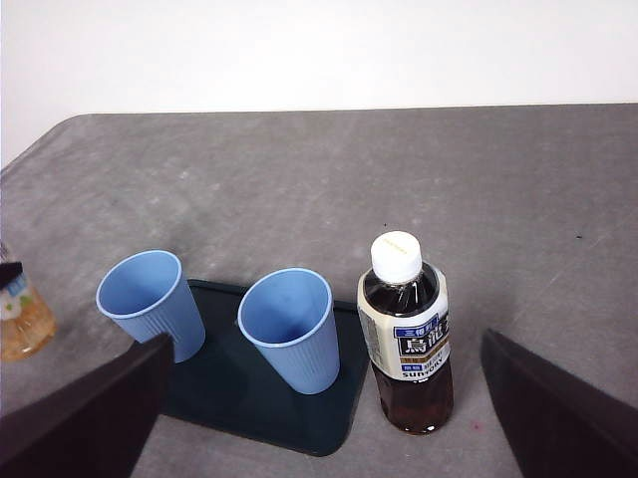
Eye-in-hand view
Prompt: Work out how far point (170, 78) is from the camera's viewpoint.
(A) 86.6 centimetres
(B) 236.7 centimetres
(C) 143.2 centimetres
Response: (A)

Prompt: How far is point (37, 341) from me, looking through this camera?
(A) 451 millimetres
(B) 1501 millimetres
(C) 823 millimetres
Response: (A)

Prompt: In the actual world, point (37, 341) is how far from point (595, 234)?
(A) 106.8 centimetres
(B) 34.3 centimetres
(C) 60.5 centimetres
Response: (C)

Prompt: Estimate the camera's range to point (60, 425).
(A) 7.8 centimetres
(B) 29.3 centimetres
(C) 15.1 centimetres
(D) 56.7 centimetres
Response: (A)

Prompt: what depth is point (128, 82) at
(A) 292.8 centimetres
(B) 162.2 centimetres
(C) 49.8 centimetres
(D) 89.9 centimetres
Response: (D)

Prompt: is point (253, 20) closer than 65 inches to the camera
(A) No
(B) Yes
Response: (B)

